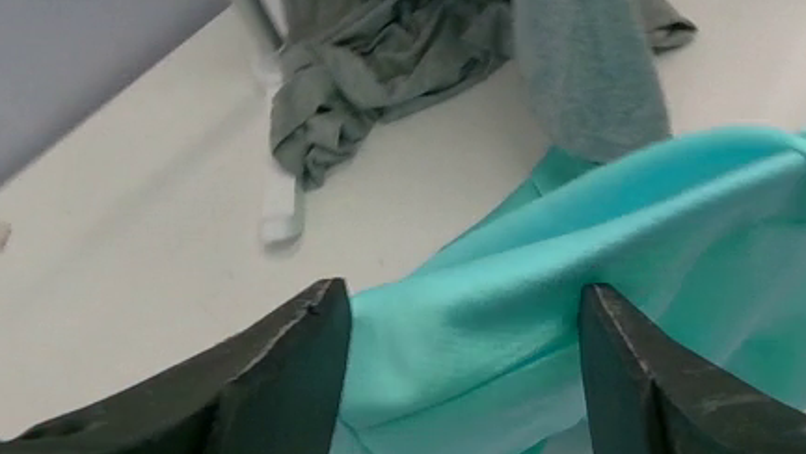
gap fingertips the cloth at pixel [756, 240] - 7.1 cm
